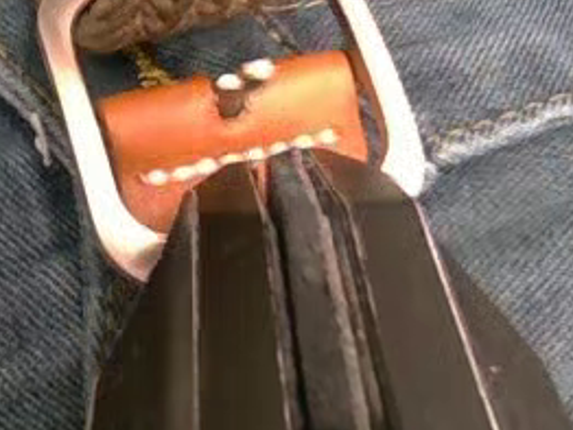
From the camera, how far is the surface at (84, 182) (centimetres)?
The depth of the surface at (84, 182) is 8.7 cm.
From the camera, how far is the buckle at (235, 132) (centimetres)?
The depth of the buckle at (235, 132) is 9.4 cm.
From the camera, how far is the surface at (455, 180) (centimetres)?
The depth of the surface at (455, 180) is 11.1 cm.
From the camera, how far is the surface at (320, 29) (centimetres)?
The depth of the surface at (320, 29) is 11.1 cm.
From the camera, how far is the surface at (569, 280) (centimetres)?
The depth of the surface at (569, 280) is 10.5 cm.
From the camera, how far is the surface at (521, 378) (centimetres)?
The depth of the surface at (521, 378) is 6.5 cm.
